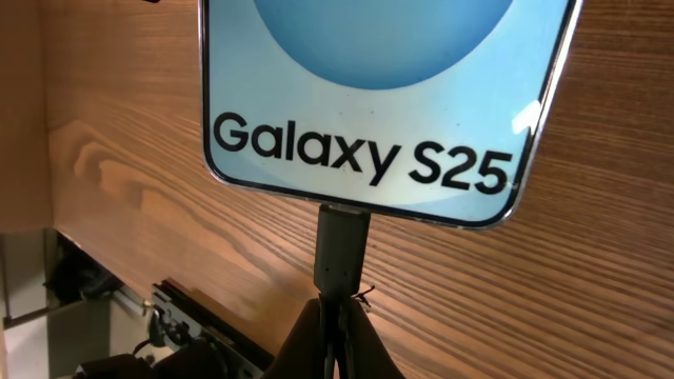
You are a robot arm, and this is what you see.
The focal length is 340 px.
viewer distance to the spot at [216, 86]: 7.0 cm
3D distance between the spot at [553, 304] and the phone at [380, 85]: 23.0 cm
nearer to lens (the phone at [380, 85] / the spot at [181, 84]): the phone at [380, 85]
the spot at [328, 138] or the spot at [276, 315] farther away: the spot at [276, 315]
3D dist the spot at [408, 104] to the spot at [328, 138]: 1.7 cm
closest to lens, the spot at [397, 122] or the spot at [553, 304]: the spot at [397, 122]
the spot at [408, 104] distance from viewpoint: 6.5 cm
